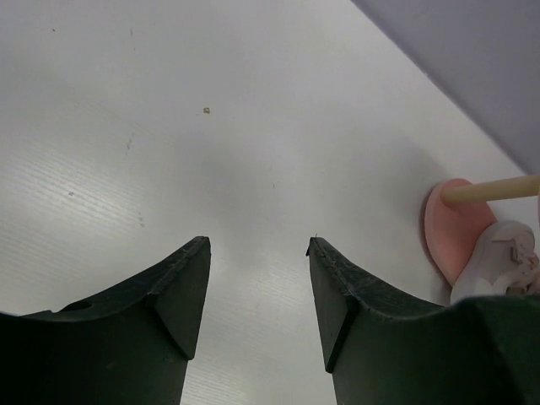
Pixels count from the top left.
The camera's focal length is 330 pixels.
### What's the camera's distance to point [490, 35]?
52.6 cm

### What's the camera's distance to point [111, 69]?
35.2 cm

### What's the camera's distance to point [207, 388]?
36.8 cm

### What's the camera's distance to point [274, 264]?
42.3 cm

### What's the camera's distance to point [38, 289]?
30.3 cm

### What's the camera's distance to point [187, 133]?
38.5 cm

